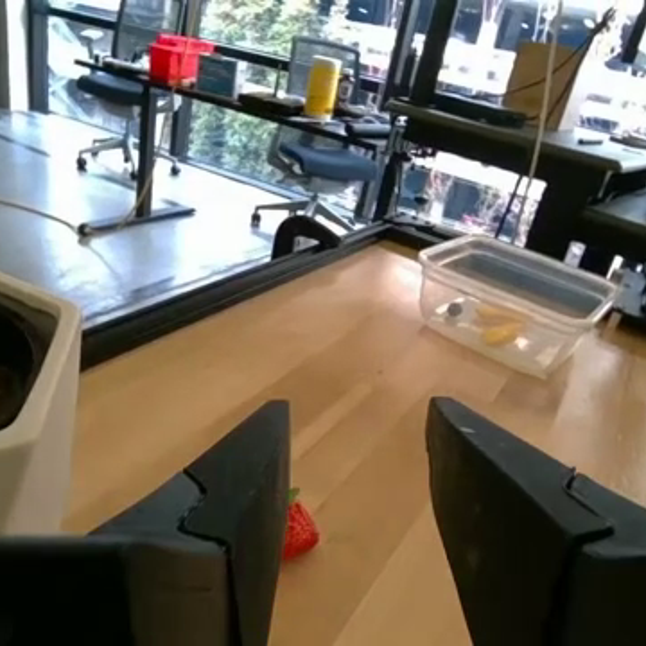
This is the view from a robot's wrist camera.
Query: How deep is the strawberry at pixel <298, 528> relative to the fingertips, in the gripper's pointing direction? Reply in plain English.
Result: Close to 14.6 centimetres.
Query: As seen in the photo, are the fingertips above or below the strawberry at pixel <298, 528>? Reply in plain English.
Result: In the photo, the fingertips are above the strawberry at pixel <298, 528>.
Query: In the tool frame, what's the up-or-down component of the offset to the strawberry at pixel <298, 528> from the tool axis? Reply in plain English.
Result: Shift 14.1 centimetres down to line up.
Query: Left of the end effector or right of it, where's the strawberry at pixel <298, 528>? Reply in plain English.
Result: Looks like left.
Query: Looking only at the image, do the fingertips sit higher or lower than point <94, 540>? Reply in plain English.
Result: In the image, the fingertips appear higher than point <94, 540>.
